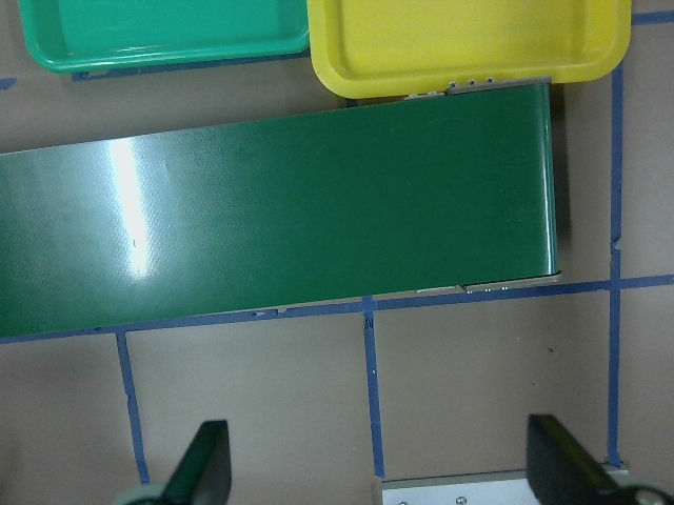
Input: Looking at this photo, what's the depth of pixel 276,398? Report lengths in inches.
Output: about 19.6 in
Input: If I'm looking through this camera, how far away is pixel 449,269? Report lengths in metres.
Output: about 0.397 m
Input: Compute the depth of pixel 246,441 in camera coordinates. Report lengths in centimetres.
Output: about 50.8 cm
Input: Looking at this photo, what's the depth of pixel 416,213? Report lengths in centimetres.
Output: about 39.1 cm
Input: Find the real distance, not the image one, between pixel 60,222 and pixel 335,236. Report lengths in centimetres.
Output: about 22.3 cm
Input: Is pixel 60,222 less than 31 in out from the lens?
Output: yes
